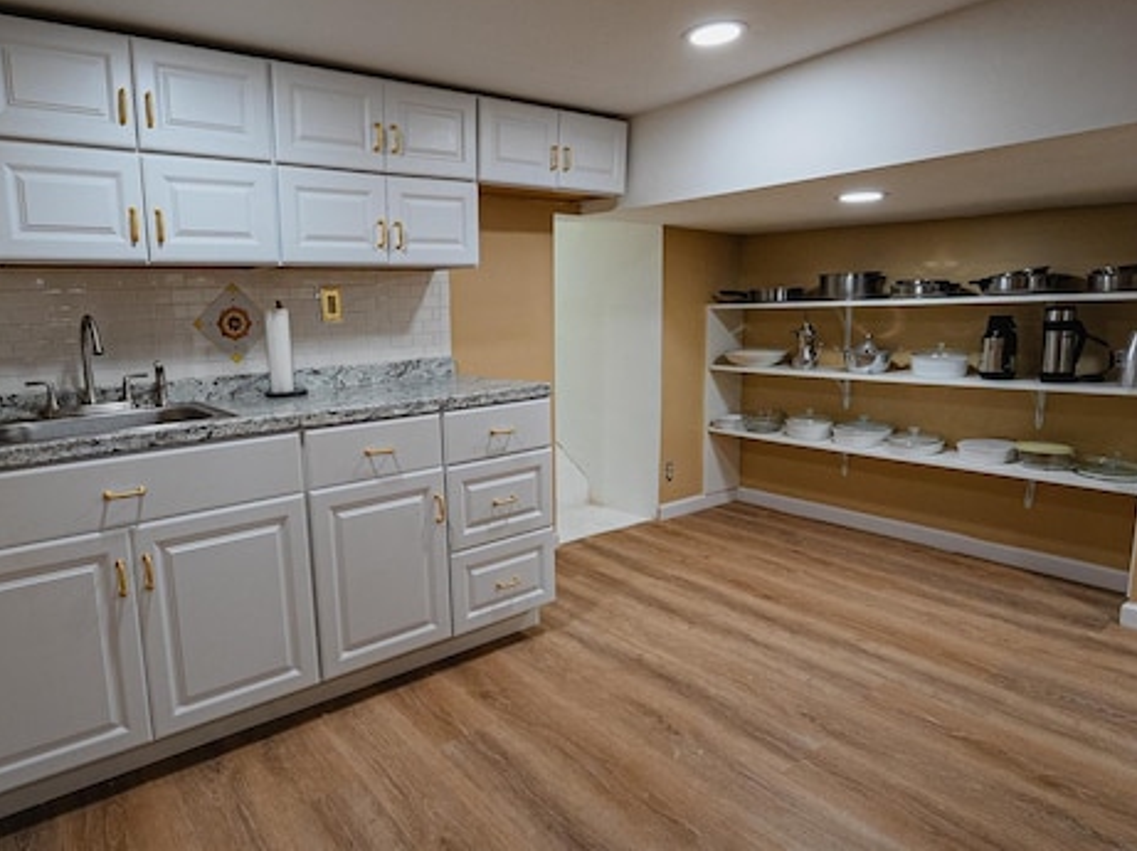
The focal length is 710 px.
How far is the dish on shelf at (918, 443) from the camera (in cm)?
355.5
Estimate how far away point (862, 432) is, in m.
3.774
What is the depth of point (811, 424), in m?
3.922
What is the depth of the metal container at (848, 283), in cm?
358.4
